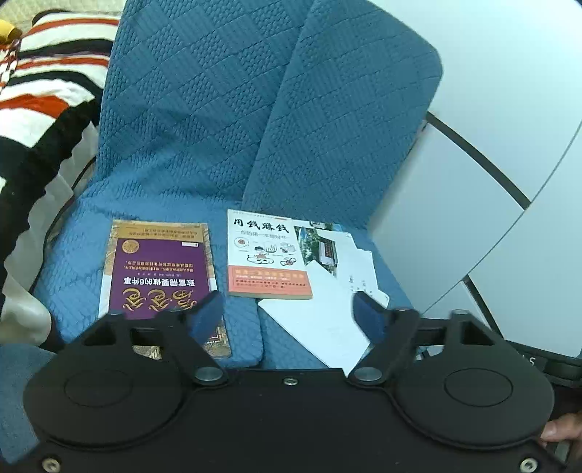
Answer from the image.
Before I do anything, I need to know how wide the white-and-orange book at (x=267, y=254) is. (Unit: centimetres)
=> 15.2 centimetres.
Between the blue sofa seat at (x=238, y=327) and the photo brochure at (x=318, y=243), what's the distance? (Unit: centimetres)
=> 29.4 centimetres.
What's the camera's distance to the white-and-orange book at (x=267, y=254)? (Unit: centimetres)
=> 53.4 centimetres.
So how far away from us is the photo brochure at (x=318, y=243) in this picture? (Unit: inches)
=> 25.0 inches.
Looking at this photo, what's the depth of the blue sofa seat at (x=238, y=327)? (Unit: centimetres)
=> 41.4 centimetres.
